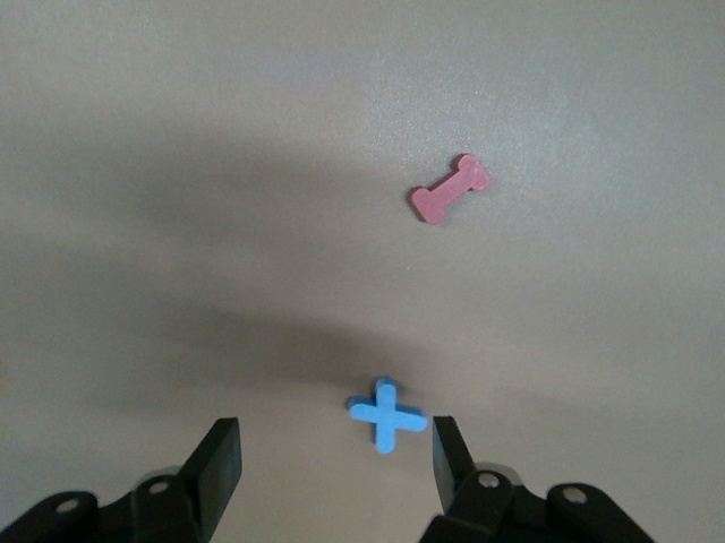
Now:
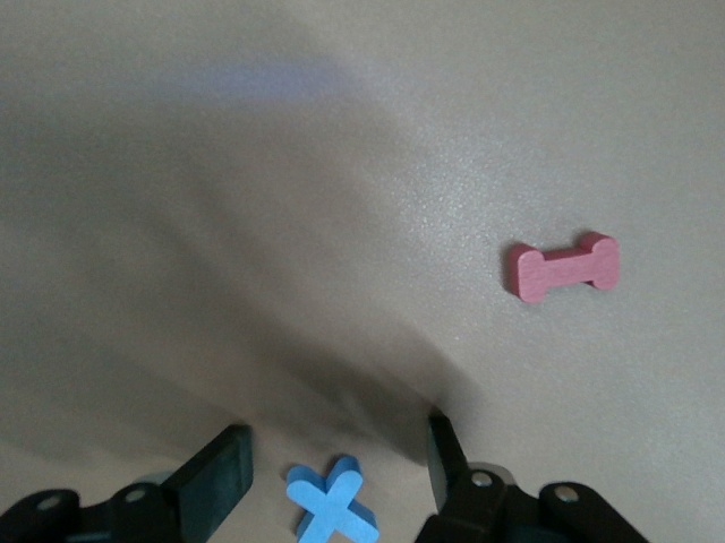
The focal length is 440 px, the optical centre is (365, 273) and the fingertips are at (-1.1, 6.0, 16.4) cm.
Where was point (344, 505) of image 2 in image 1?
[393, 409]
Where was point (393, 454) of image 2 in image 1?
[410, 364]
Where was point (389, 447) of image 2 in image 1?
[404, 360]
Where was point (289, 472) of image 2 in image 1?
[349, 403]
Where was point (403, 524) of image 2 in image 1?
[442, 407]
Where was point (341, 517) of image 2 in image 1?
[395, 418]
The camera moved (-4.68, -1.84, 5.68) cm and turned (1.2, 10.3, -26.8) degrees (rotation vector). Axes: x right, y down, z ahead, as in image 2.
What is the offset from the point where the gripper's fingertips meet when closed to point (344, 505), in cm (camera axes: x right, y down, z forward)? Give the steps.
Match in image 1: (393, 409)
Lens distortion: small
With the camera's turn undone = (393, 409) rotated by (-1.2, -10.3, 26.8) degrees = (248, 401)
Shift in y = 401 - 505 = -104 px
Pixels from centre = 401 - 273 = 128 px
Depth = (focal length · move down - pixels from centre · move ahead) / shift = (440 · (-1.84) - 128 · 5.68) / (-104) = (-809.6 - 727.04) / (-104) = -1536.64 / (-104) = 14.8 cm
Right of the camera = (x - centre x) · depth / focal length = (344 - 365) · 14.8 / 440 = -0.7 cm
Down from the camera = (y - centre y) · depth / focal length = (505 - 273) · 14.8 / 440 = 7.8 cm
From the fingertips = (right, down, depth) - fingertips = (-0.7, 7.8, 14.8) - (-1.1, 6.0, 16.4) = (0.4, 1.8, -1.6) cm
If I closed now, would that point be between the fingertips? maybe
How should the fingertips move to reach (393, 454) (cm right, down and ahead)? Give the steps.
Match in image 1: (410, 364)
Lens distortion: small
With the camera's turn undone = (410, 364) rotated by (-1.2, -10.3, 26.8) degrees = (285, 366)
Shift in x = 285 - 393 = -108 px
Pixels from centre = 285 - 365 = -80 px
Depth = (focal length · move right - pixels from centre · move ahead) / shift = (440 · (-4.68) - (-80) · 5.68) / (-108) = (-2059.2 - (-454.4)) / (-108) = -1604.8 / (-108) = 14.9 cm
Right of the camera = (x - centre x) · depth / focal length = (393 - 365) · 14.9 / 440 = 0.9 cm
Down from the camera = (y - centre y) · depth / focal length = (454 - 273) · 14.9 / 440 = 6.1 cm
From the fingertips = (right, down, depth) - fingertips = (0.9, 6.1, 14.9) - (-1.1, 6.0, 16.4) = (2.0, 0.1, -1.5) cm
If I closed now, would that point be between the fingertips? maybe
